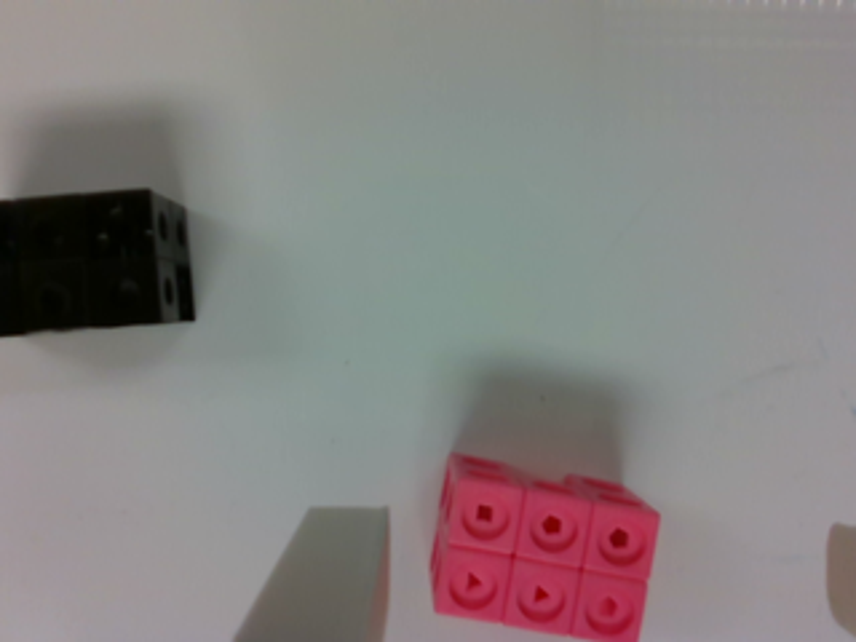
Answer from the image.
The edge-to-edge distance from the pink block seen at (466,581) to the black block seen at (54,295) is 119 millimetres.
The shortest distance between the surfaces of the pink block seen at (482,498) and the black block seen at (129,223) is 104 millimetres.
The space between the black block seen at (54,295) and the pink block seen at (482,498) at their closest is 113 millimetres.
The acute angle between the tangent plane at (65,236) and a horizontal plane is 2°.
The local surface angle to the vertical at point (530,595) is 84°.
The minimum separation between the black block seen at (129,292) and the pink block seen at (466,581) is 101 millimetres.
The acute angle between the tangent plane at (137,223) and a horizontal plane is 4°.
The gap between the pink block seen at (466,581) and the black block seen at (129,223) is 115 millimetres.
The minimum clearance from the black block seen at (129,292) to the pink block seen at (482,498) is 92 millimetres.
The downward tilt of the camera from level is 88°.
